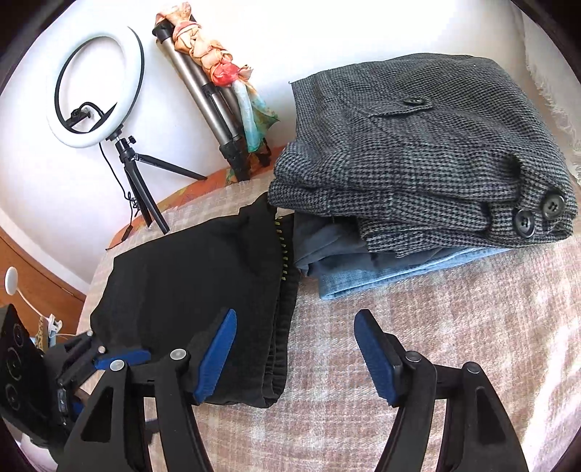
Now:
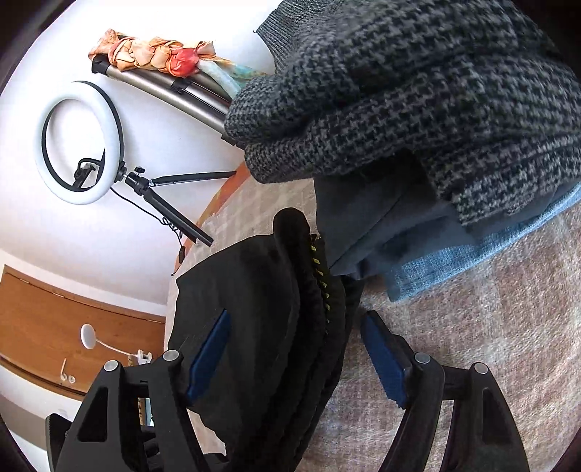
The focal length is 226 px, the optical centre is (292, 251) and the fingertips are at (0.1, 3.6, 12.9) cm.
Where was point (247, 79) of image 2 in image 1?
[259, 112]
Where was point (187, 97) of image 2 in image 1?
[209, 101]
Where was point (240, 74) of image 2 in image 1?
[257, 105]
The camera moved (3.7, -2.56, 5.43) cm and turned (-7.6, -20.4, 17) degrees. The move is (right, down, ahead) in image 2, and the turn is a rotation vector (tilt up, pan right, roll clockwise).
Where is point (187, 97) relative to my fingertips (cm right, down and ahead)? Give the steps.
Same point in image 1: (209, 101)
Lens distortion: noticeable, but triangulation still works here
With the camera's turn undone = (209, 101) rotated by (7.6, 20.4, -17) degrees = (245, 92)
Parallax in x = 245 - 187 = 58 px
Pixels from centre = 245 - 292 = -47 px
Depth = (focal length × move right - pixels from centre × move ahead) / parallax = (226 × 3.7 - (-47) × 5.43) / 58 = (836.2 - (-255.21)) / 58 = 1091.41 / 58 = 18.8 cm
Right of the camera ≈ -11.9 cm
Down from the camera ≈ -17.3 cm
Offset = (right, down, depth) - fingertips = (-11.9, -17.3, 18.8) - (0.1, 3.6, 12.9) = (-12.0, -20.9, 5.9) cm
Between the fingers? no
